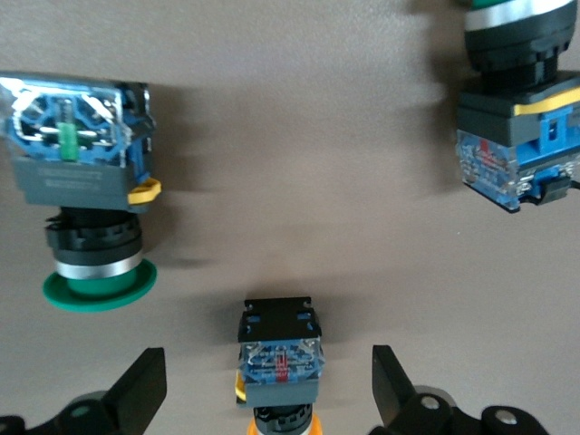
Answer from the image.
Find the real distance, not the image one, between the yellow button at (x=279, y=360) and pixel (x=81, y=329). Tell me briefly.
3.9 inches
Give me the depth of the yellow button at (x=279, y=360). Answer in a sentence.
I'd say 5.8 inches.
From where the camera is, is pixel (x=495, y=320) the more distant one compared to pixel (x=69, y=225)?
yes
